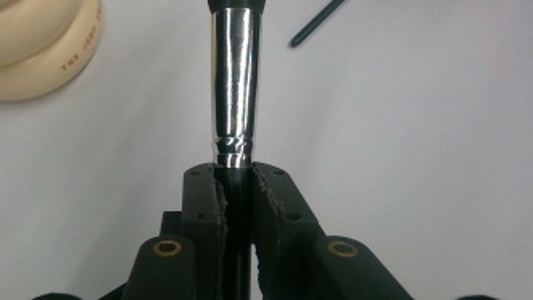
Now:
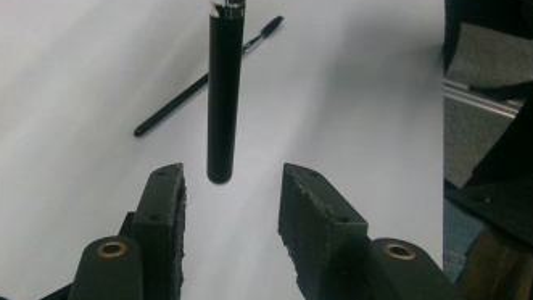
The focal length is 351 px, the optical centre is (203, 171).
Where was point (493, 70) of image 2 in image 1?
out of view
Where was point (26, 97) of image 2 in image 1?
[173, 3]
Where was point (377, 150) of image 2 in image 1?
out of view
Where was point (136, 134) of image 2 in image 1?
[292, 45]
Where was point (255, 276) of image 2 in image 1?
[418, 191]
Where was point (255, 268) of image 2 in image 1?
[418, 184]
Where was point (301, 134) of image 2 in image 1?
[465, 46]
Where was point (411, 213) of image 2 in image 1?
out of view
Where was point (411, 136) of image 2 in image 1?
out of view
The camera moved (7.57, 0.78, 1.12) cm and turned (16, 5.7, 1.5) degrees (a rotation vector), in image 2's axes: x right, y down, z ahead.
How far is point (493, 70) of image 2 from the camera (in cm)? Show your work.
Match in image 1: out of view, so can't triangulate
Depth ~ 116.9 cm
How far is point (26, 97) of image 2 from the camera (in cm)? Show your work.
Match in image 1: (173, 3)
Lens distortion: small
With the camera's turn undone = (173, 3) rotated by (-16, -5.7, -1.5) degrees = (138, 112)
Shift in x = 138 - 26 = 112 px
Pixels from centre = 138 - 203 = -65 px
Depth = (focal length * move right - pixels from centre * move ahead) / shift = (351 * 7.57 - (-65) * 1.12) / 112 = (2657.07 - (-72.8)) / 112 = 2729.87 / 112 = 24.4 cm
